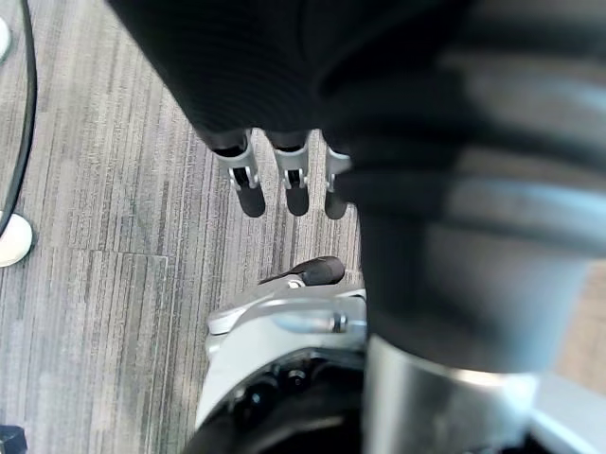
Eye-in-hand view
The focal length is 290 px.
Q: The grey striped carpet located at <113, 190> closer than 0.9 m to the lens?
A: yes
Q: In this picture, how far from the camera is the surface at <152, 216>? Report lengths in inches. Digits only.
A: 21.7
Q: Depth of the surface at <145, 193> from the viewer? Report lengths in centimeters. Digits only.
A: 55.0
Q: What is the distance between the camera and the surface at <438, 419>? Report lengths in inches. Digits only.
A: 2.7
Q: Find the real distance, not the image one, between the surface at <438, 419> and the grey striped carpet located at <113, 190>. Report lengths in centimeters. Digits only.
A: 64.1
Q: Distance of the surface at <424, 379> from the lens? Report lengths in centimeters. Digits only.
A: 6.7
